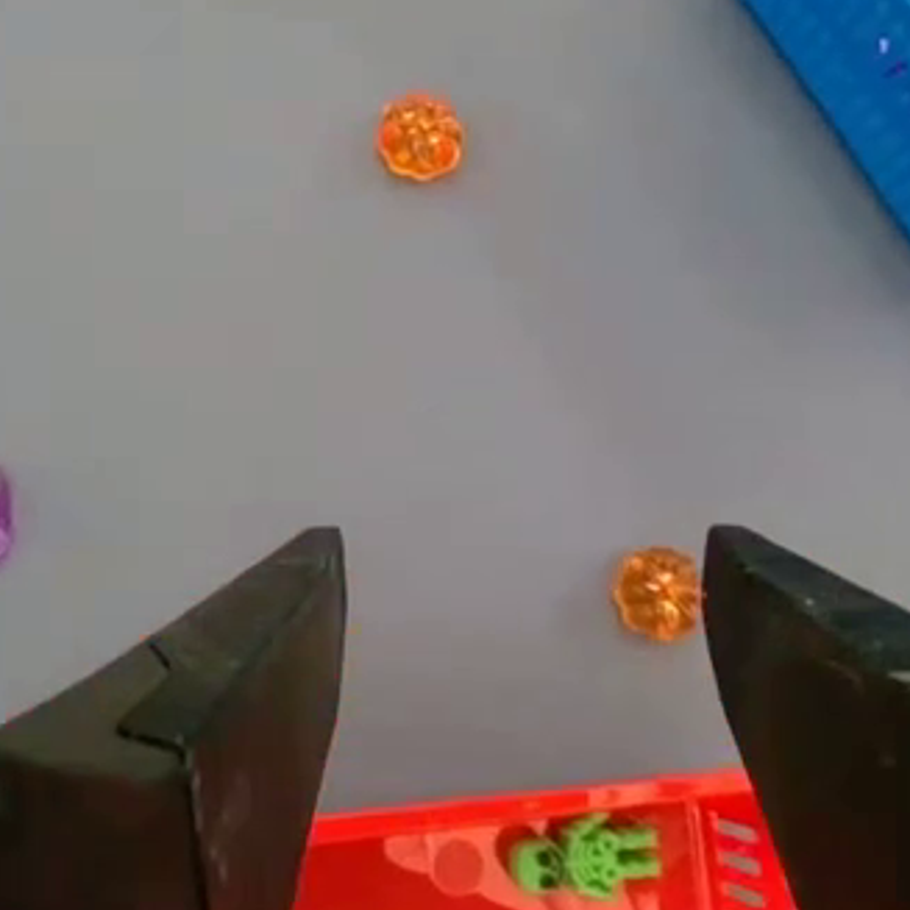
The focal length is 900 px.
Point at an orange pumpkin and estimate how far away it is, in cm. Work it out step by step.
Position in the image: (652, 591)
Edge pixels: (655, 546), (655, 641)
Span in pixels = 641 - 546 = 95 px
Actual span ≈ 2.4 cm
Depth = focal length * actual span / span in pixels = 900 * 2.4 / 95 = 22.7 cm
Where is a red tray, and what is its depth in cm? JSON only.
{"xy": [535, 855], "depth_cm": 20.7}
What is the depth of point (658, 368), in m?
0.257
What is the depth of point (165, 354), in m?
0.231
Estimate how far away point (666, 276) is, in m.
0.264
